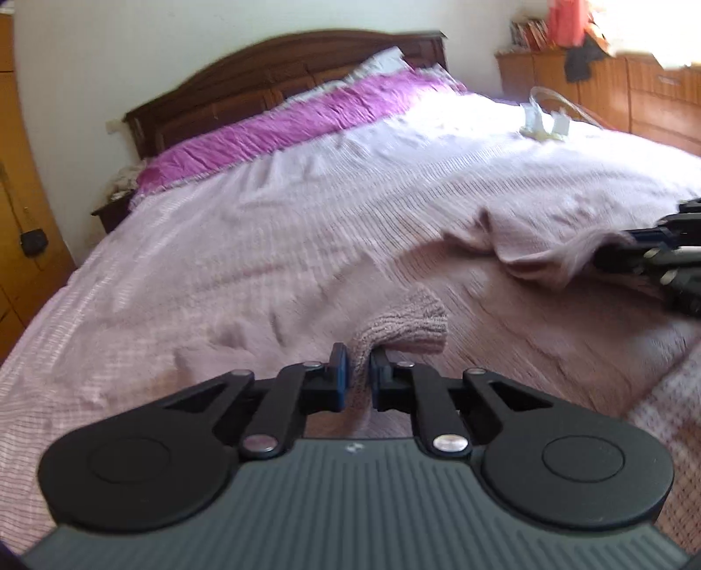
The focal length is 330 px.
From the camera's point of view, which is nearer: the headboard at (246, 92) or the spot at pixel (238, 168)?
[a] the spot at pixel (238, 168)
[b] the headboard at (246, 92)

[a] the spot at pixel (238, 168)

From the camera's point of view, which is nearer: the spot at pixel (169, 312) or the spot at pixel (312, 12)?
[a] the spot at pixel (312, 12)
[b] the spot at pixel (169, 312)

[b] the spot at pixel (169, 312)

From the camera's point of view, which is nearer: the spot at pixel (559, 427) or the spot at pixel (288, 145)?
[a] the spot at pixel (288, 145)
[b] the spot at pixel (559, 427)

[b] the spot at pixel (559, 427)

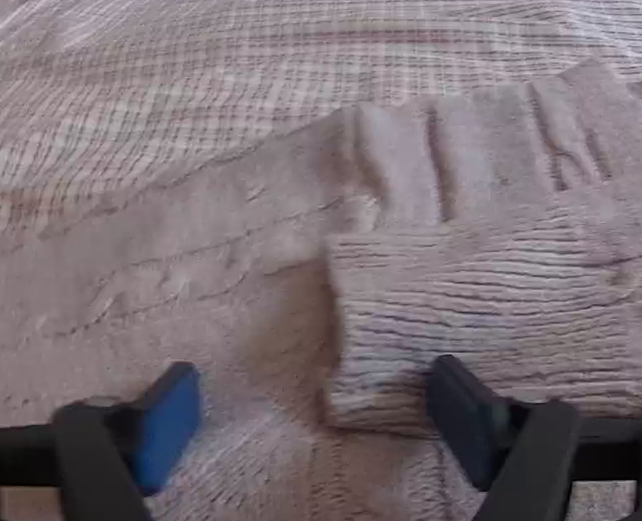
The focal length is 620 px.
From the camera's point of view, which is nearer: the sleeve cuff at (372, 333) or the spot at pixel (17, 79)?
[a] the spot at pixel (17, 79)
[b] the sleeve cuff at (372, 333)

[b] the sleeve cuff at (372, 333)

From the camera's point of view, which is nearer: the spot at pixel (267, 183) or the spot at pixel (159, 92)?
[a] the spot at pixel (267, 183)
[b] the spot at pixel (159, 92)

[a] the spot at pixel (267, 183)

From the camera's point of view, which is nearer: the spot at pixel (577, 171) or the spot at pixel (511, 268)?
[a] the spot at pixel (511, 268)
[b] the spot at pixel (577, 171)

[a] the spot at pixel (511, 268)

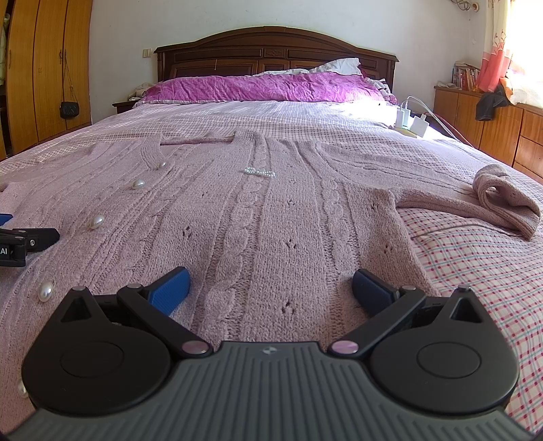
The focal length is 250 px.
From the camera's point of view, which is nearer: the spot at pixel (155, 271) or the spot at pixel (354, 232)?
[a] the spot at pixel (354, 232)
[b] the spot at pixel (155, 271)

[b] the spot at pixel (155, 271)

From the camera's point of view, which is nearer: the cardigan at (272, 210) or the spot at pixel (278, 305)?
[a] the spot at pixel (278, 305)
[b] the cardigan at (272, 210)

[a] the spot at pixel (278, 305)

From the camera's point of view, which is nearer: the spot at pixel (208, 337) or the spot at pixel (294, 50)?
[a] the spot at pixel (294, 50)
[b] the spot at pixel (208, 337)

[b] the spot at pixel (208, 337)

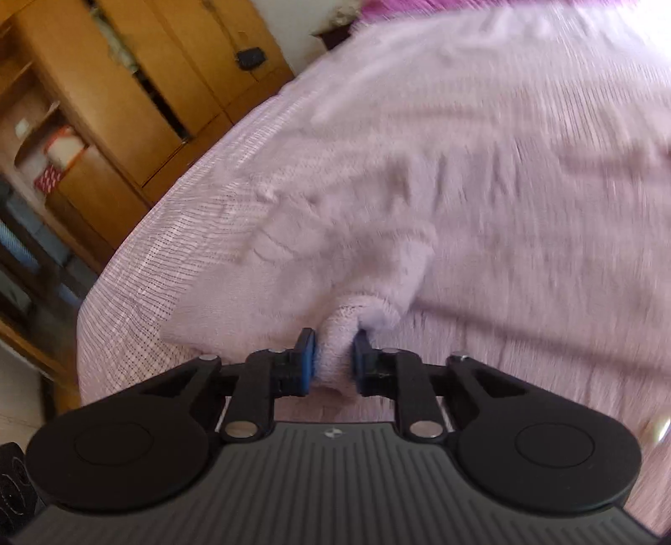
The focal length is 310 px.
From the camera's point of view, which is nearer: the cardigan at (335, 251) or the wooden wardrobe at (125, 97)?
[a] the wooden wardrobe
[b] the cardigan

[b] the cardigan

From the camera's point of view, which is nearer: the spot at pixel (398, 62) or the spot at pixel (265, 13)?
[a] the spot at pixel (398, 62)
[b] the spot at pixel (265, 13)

[a] the spot at pixel (398, 62)

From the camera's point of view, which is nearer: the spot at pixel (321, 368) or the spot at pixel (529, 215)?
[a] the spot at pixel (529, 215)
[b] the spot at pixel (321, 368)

[b] the spot at pixel (321, 368)

